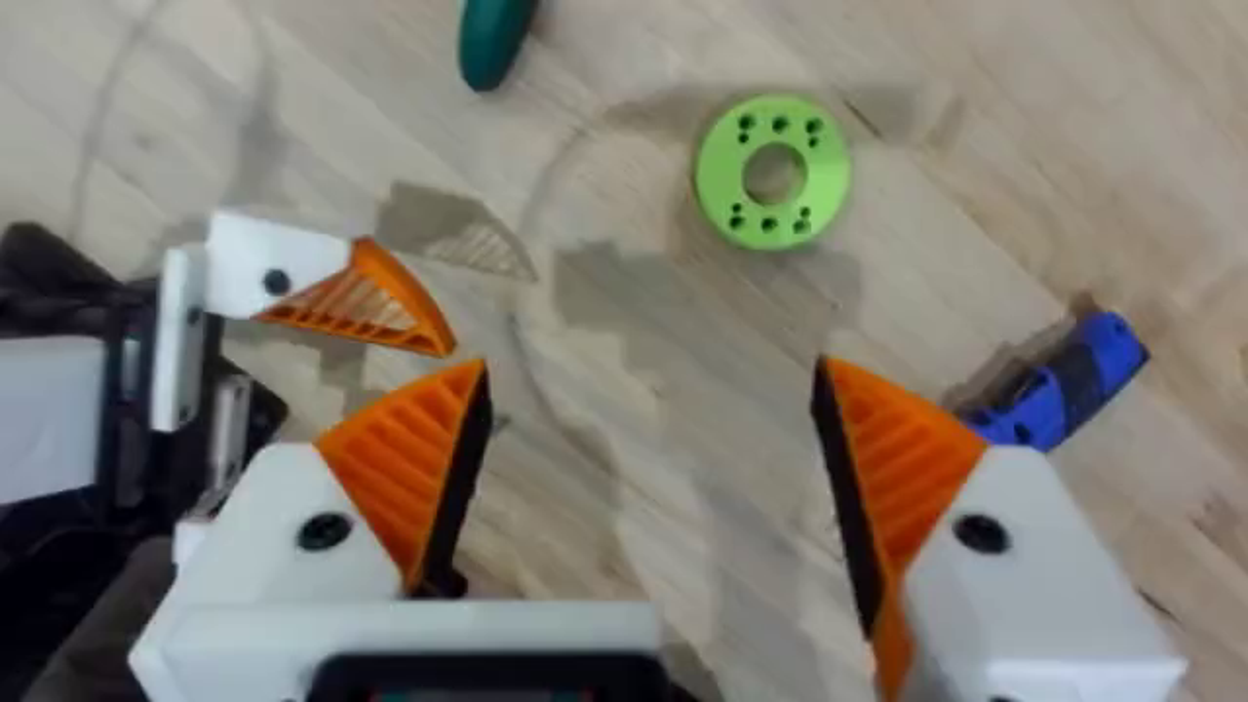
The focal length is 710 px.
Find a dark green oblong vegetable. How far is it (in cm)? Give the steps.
Position in the image: (482, 32)
Endpoints: (459, 45), (521, 45)
Apparent size = 521 − 459 = 62 px
True size ≈ 3.4 cm
Depth = focal length × true size ÷ apparent size = 710 × 3.4 ÷ 62 = 38.9 cm
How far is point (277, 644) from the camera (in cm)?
11.2
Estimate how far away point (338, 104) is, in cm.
42.7
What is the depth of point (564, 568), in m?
0.51
